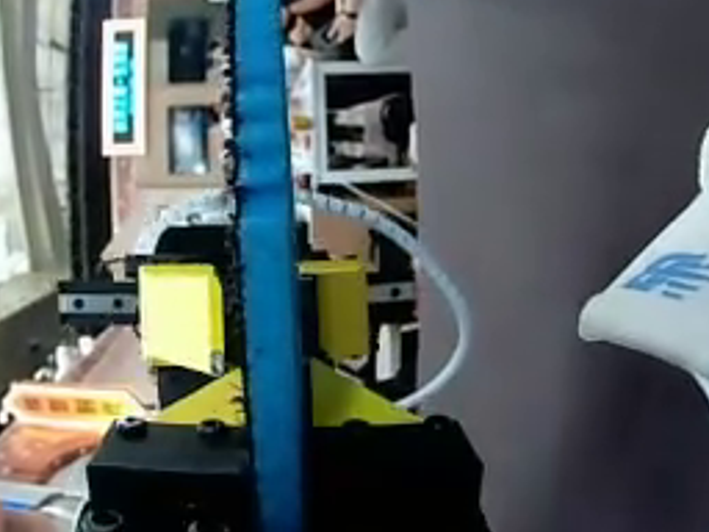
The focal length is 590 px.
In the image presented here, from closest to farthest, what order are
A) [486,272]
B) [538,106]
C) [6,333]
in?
[538,106] → [486,272] → [6,333]

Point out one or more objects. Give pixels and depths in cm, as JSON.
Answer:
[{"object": "thin blue strip", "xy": [253, 81], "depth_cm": 7.5}]

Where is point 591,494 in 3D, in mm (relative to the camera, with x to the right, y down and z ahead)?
(187, 186, 411)

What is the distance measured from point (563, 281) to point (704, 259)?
36.3 centimetres

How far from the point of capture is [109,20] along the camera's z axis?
20.559 feet

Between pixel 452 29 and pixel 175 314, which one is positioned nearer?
pixel 175 314

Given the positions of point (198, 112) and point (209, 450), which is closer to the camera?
point (209, 450)

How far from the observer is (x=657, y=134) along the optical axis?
31.6 centimetres

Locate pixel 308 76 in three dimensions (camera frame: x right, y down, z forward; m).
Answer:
(-0.204, -0.868, 2.572)

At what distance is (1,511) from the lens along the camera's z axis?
871mm

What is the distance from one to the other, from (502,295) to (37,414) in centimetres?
514.2

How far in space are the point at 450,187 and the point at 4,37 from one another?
6906 millimetres

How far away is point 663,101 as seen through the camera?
12.02 inches

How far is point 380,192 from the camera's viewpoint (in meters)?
2.853

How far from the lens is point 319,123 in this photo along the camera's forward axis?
2.531 m

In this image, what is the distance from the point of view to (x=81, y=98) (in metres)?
6.624

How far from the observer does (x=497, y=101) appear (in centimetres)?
55.1

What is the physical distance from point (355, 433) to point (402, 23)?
2.349 meters
